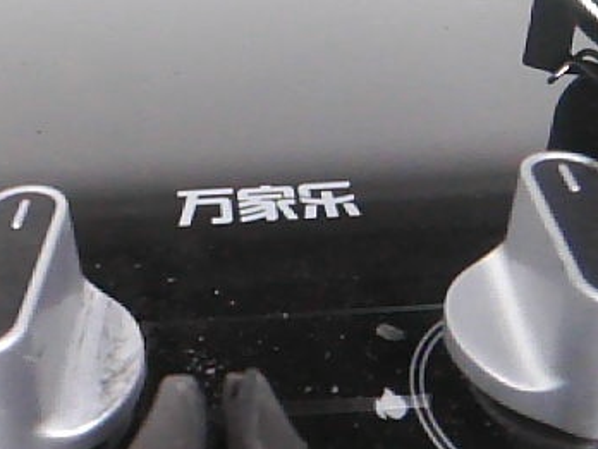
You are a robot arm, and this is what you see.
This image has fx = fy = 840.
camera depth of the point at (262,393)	107mm
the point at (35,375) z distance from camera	130mm
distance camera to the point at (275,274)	203mm
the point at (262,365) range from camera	179mm
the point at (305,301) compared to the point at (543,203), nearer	the point at (543,203)
